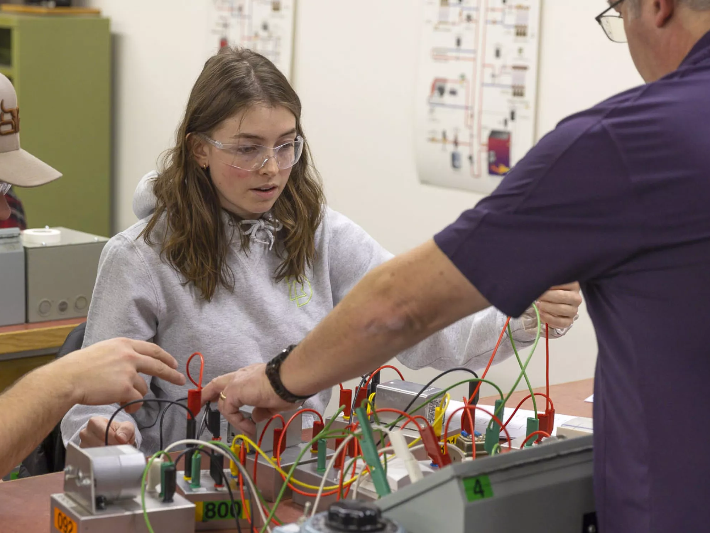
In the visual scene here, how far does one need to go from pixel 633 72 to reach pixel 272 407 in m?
1.70

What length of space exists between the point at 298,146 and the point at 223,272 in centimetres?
30

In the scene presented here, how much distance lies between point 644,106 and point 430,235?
224cm

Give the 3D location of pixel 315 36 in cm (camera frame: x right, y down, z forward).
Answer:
(-14, -80, 364)

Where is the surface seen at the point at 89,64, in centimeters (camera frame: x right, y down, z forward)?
(-110, -84, 432)

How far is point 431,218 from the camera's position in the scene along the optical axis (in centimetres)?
332

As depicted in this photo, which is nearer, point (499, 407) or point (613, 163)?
point (613, 163)

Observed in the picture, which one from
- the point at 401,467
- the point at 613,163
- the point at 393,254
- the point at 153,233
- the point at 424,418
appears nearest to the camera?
the point at 613,163

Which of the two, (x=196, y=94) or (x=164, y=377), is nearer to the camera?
(x=164, y=377)

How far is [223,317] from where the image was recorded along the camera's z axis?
2.06 metres

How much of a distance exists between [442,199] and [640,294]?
7.30 ft

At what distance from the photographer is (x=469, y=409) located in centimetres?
165

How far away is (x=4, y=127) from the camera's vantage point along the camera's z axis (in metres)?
1.57

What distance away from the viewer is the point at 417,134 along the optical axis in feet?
10.8

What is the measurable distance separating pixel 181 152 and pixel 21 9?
2481mm

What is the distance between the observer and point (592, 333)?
9.49 ft

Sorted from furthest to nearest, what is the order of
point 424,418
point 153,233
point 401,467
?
point 153,233 > point 424,418 > point 401,467

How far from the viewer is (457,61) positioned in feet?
10.3

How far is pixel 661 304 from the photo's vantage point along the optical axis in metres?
1.06

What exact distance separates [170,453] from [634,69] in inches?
70.9

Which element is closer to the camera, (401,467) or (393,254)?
(401,467)

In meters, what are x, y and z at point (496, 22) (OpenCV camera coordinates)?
(0.40, -0.70, 3.04)

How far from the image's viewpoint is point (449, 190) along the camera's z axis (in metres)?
3.25
